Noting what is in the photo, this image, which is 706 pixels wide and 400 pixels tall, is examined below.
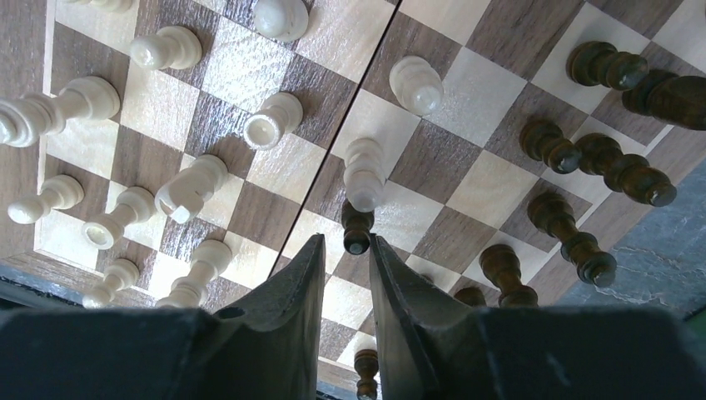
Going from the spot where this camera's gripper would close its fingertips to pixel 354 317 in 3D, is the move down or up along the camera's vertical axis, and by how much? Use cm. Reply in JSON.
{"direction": "down", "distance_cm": 4.8}

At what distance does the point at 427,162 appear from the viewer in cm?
15.6

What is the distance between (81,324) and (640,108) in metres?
0.173

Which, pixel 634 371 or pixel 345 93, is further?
pixel 345 93

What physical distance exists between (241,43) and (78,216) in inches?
4.97

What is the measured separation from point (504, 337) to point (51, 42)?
0.190m

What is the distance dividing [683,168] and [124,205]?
24.6 centimetres

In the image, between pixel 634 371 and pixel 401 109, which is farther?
pixel 401 109

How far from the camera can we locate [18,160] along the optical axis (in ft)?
0.554

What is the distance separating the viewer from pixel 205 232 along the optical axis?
180mm

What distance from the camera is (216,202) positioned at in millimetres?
172

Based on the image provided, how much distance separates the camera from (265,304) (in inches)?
3.10

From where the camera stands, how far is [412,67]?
0.411ft

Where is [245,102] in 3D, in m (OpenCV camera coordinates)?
(-0.044, -0.041, 0.149)

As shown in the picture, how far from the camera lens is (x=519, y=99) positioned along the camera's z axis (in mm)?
142

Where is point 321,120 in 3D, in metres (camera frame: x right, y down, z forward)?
(-0.012, -0.034, 0.151)

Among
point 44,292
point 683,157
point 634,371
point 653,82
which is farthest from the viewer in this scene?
point 44,292

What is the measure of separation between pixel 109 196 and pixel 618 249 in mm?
272

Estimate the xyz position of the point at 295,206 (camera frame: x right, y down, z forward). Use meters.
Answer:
(-0.026, 0.003, 0.170)

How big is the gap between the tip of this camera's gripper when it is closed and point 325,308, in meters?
0.067

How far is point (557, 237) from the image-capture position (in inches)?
5.78

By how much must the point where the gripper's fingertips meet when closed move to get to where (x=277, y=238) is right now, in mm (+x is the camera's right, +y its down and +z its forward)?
(-35, 1, 30)

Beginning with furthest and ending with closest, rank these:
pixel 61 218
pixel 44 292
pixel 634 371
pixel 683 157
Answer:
pixel 44 292 → pixel 61 218 → pixel 683 157 → pixel 634 371

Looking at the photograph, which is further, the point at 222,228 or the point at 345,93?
the point at 222,228

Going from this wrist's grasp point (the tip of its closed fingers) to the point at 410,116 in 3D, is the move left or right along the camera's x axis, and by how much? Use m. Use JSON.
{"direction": "right", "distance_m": 0.026}

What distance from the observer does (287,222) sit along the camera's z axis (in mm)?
175

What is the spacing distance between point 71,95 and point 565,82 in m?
0.190
